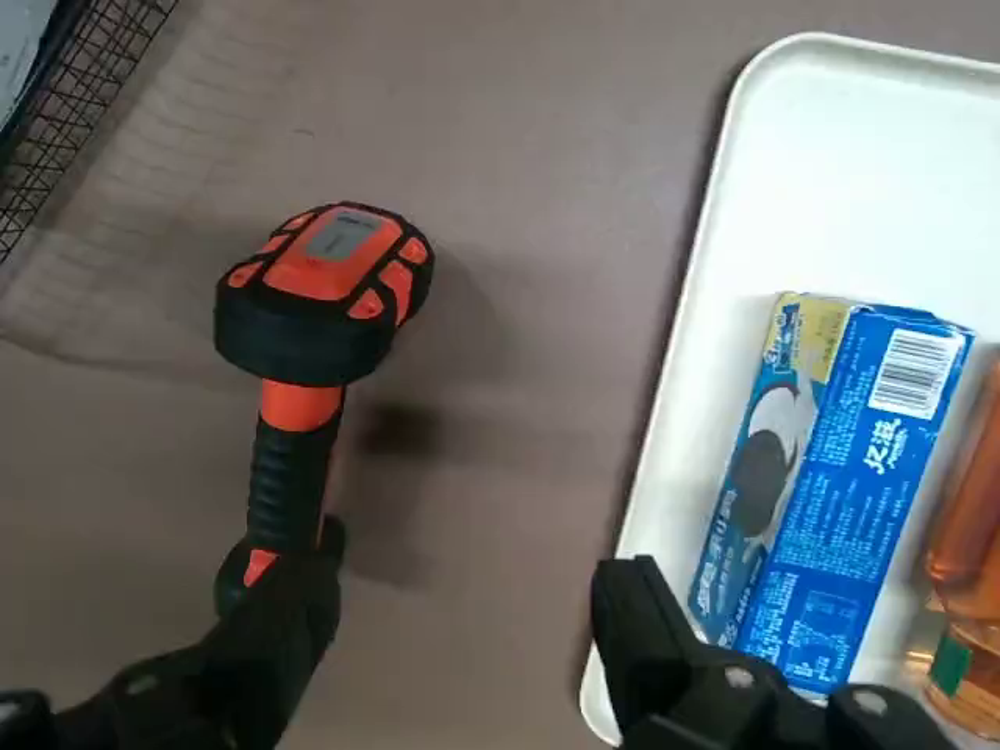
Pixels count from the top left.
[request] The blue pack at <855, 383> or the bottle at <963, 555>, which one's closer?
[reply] The blue pack sits closer.
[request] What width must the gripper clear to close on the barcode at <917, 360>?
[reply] 1.0 inches or so.
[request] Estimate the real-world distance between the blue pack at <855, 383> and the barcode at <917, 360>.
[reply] They're about 1.0 inches apart.
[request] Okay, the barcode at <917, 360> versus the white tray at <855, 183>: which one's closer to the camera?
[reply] The closer one is the barcode.
